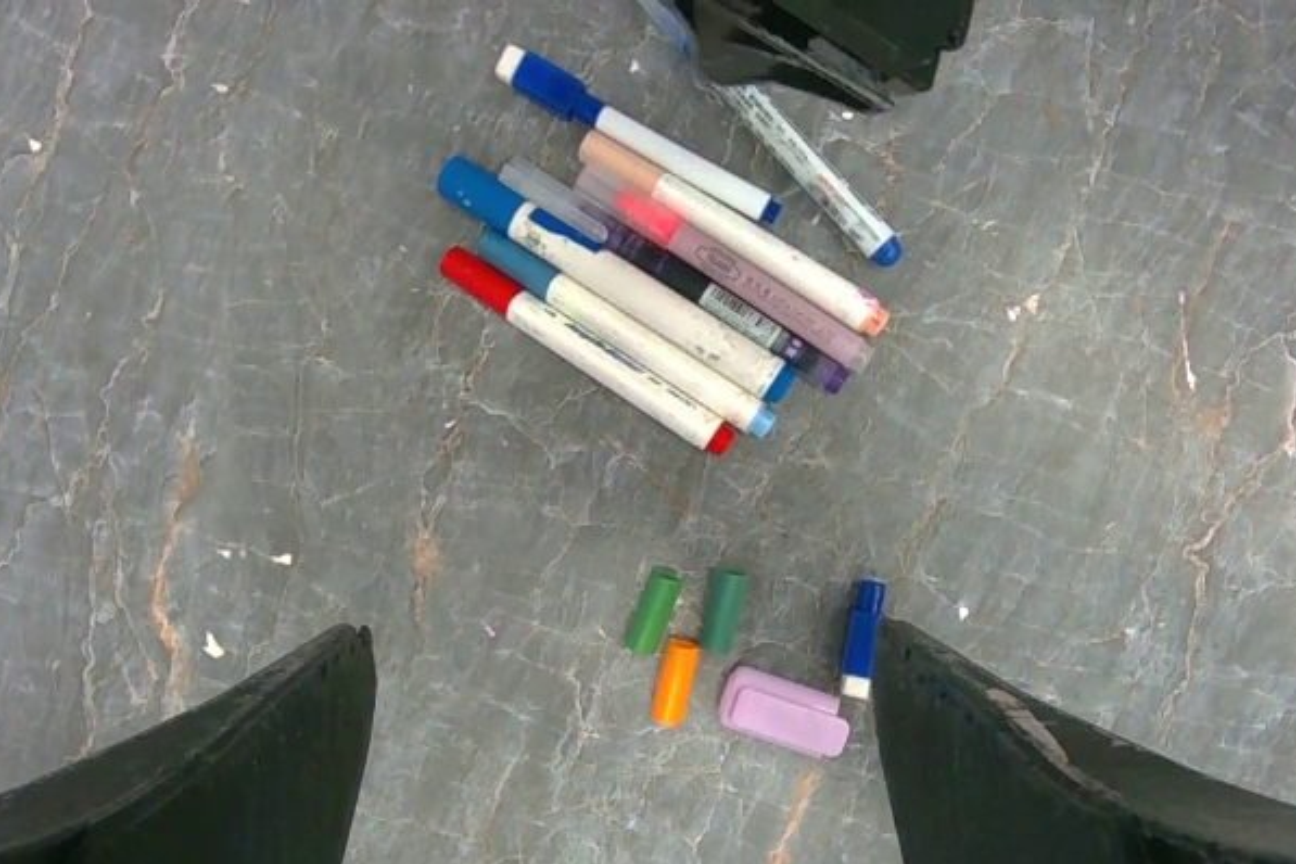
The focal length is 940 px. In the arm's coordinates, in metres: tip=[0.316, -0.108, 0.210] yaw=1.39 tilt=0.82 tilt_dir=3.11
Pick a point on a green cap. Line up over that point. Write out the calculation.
Green cap: pixel (652, 617)
Going straight down, the gripper lands at: (706, 532)
Error right in the image ≈ -0.019 m
Error up in the image ≈ -0.030 m
Image right, in the arm's axes = (cos(yaw), sin(yaw)) = (cos(1.39), sin(1.39)) = (0.180, 0.984)
Image up, in the arm's axes = (-sin(yaw), cos(yaw)) = (-0.984, 0.180)
Move = error right × image right + error up × image up = -0.019 × (0.180, 0.984) + (-0.030) × (-0.984, 0.180) = (0.026, -0.024) m
Goal = tip + move = (0.316, -0.108) + (0.026, -0.024) = (0.342, -0.132) m
Length of the move = √(0.026² + (-0.024)²) = 0.035 m
Lined up before moving (within 0.02 m)? 0.035 ≥ 0.02, so no
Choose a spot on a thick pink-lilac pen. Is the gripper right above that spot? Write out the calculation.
Thick pink-lilac pen: pixel (632, 207)
Going straight down, the gripper lands at: (706, 532)
Error right in the image ≈ -0.024 m
Error up in the image ≈ 0.115 m
Image right, in the arm's axes = (cos(yaw), sin(yaw)) = (cos(1.39), sin(1.39)) = (0.180, 0.984)
Image up, in the arm's axes = (-sin(yaw), cos(yaw)) = (-0.984, 0.180)
Move = error right × image right + error up × image up = -0.024 × (0.180, 0.984) + 0.115 × (-0.984, 0.180) = (-0.117, -0.003) m
Goal = tip + move = (0.316, -0.108) + (-0.117, -0.003) = (0.199, -0.111) m
Length of the move = √((-0.117)² + (-0.003)²) = 0.117 m
Lined up (within 0.02 m)? 0.117 ≥ 0.02, so no
